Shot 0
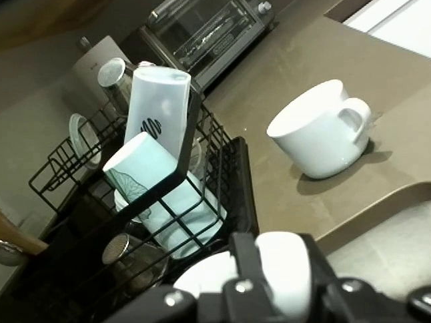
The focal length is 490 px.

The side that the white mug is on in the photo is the right.
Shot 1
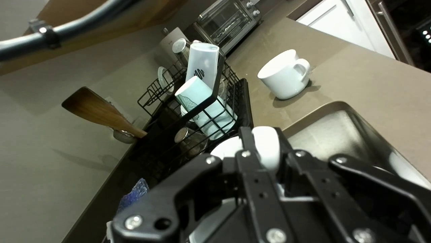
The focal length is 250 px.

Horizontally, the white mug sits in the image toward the right.
